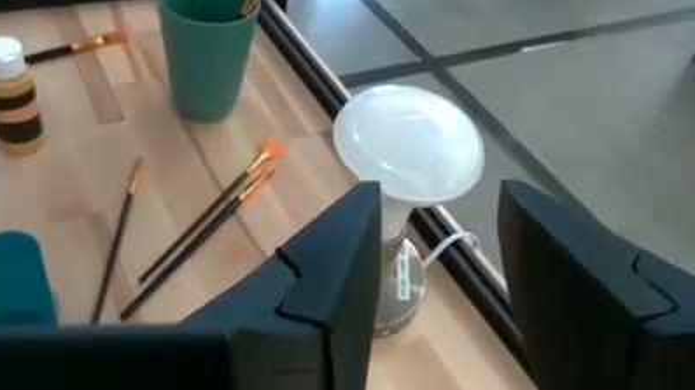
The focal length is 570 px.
> Find the offset of the thin brush shaft at pixel (216,222) from the fingertip point, expressed in the gripper frame.
[A] right: 15.8 centimeters; down: 19.0 centimeters; forward: 30.4 centimeters [B] right: 15.8 centimeters; up: 19.0 centimeters; forward: 30.4 centimeters [C] left: 15.8 centimeters; down: 19.0 centimeters; forward: 30.4 centimeters [D] left: 15.8 centimeters; up: 19.0 centimeters; forward: 30.4 centimeters
C
> How far in front of the tool tip does the dark stick at pixel (133,181) sit along the gripper's pointing direction, ignoring sideways offset?
[A] 7.6 centimeters [B] 20.2 centimeters [C] 12.4 centimeters [D] 32.8 centimeters
D
> Before grasping the green cup, does the gripper need to go left?
[A] Yes [B] No
A
> The dark stick at pixel (133,181) sideways from the fingers: how far?
[A] left: 23.2 centimeters [B] right: 23.2 centimeters
A
> Estimate how much forward motion is left before the fingertips come level with the green cup.
[A] 12.1 centimeters [B] 38.2 centimeters [C] 17.7 centimeters [D] 26.0 centimeters
B
